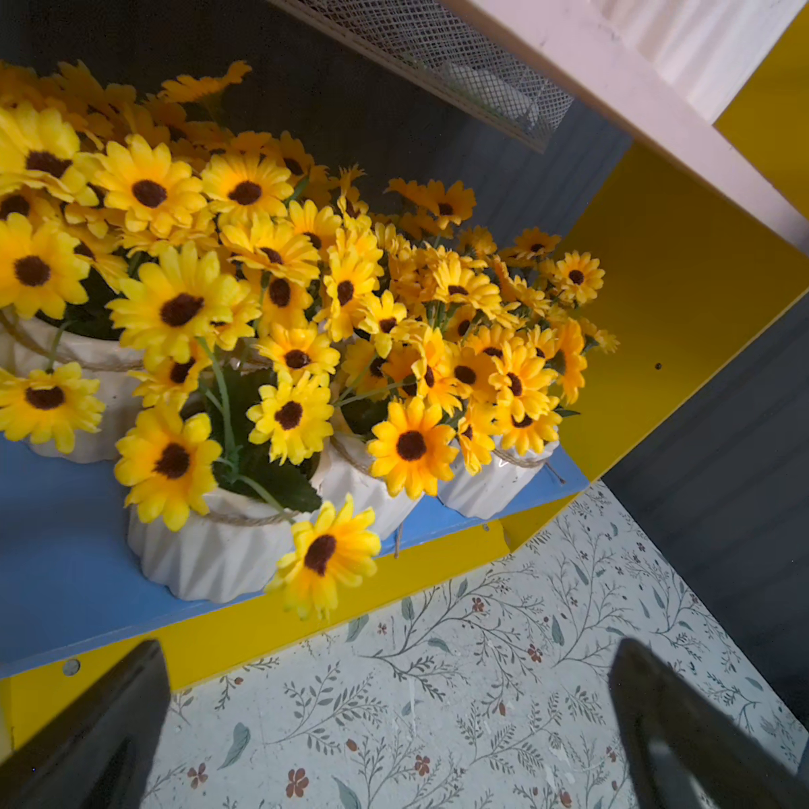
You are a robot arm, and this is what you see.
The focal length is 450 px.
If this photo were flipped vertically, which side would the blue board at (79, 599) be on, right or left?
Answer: left
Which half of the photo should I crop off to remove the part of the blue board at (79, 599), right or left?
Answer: left
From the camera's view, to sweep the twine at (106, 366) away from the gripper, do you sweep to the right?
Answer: no
